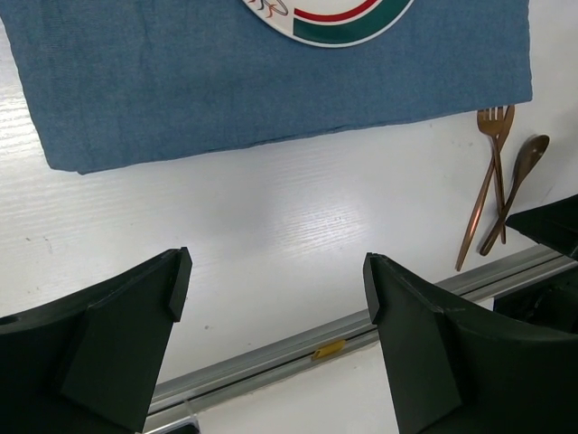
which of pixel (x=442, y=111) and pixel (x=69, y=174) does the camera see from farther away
Pixel (x=442, y=111) is farther.
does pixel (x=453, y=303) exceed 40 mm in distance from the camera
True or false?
True.
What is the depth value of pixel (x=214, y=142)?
Close to 290 mm.
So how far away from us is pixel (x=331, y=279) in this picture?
Pixel (x=331, y=279) sits about 385 mm away.
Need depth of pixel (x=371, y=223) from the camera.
Estimated at 384 mm.
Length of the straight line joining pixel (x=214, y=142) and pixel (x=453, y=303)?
Roughly 240 mm in a straight line.
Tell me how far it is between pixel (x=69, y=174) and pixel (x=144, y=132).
Approximately 66 mm.
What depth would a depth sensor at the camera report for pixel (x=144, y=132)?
Somewhere near 270 mm.
